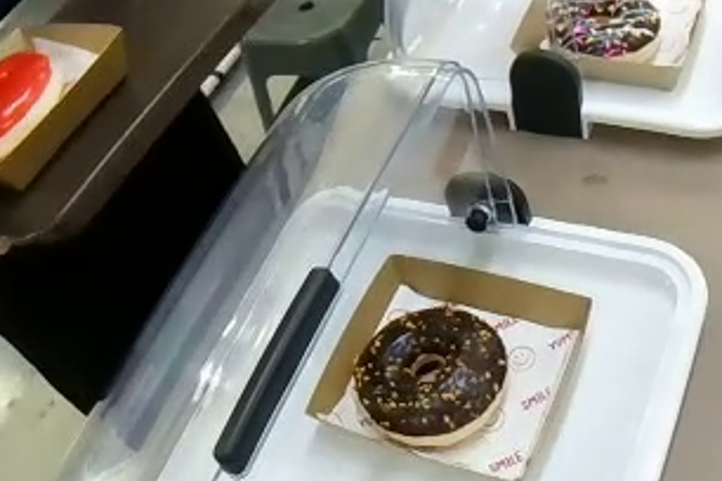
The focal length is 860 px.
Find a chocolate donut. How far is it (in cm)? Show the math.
Position in the image: (428, 378)
Edge pixels: (378, 430), (485, 323)
Apparent size = sqrt((485 - 378)^2 + (430 - 323)^2) = 151 px
Physical size: about 9.4 cm
Distance from the camera = focal length * physical size / apparent size = 860 * 9.4 / 151 = 53.5 cm
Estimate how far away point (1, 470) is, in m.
1.744
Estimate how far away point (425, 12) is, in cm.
69.0
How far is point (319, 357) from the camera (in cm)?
56.0
